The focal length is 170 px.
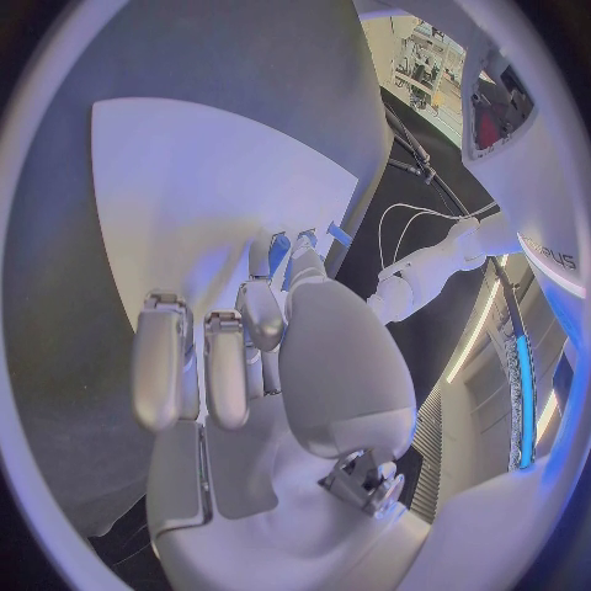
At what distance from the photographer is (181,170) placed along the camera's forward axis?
0.060 metres

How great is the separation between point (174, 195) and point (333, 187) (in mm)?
209

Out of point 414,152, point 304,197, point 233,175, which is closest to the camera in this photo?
point 233,175

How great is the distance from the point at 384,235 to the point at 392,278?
1.278 ft

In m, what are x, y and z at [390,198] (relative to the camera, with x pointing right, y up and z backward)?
(0.439, 0.333, -0.593)

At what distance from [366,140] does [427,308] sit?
95.0cm

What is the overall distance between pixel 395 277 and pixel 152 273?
1.428ft

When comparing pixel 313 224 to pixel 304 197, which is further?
pixel 313 224

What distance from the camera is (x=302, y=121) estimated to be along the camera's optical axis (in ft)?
0.345

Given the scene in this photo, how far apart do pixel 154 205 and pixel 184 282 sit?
0.150 ft

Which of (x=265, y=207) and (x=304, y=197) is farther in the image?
(x=304, y=197)

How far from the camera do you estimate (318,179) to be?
0.168 meters

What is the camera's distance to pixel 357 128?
186mm

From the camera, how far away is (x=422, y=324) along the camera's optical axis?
0.838 metres

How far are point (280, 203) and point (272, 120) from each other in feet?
0.193

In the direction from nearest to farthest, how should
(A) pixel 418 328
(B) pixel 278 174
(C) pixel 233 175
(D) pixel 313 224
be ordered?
1. (C) pixel 233 175
2. (B) pixel 278 174
3. (D) pixel 313 224
4. (A) pixel 418 328

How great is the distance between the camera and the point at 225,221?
0.100 metres

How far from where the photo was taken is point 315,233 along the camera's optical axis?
0.239 metres

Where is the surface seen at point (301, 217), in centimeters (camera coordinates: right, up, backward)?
(1.3, 7.1, -18.1)

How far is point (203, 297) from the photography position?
4.56 inches

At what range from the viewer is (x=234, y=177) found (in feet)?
0.288

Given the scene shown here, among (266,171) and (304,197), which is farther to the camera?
(304,197)

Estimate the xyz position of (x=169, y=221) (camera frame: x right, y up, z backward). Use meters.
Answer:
(-0.061, 0.030, -0.068)
